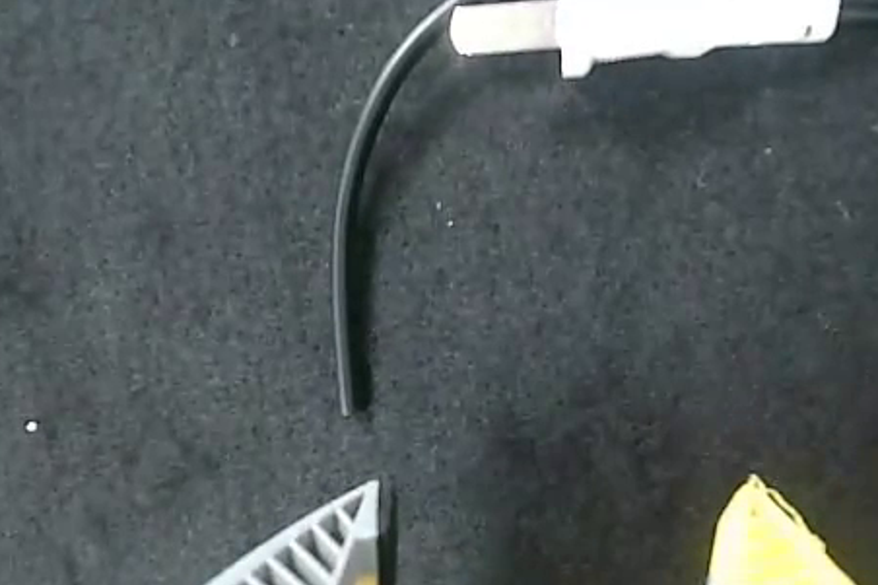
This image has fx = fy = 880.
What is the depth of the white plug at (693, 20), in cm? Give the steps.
Real span ≈ 5.5 cm
Edges: (451, 20), (836, 20)
Span in the image = 836 - 451 = 385 px
Depth = focal length * real span / span in the image = 880 * 5.5 / 385 = 12.6 cm
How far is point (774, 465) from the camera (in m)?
0.131
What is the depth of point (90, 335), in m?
0.167
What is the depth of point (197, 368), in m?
0.160
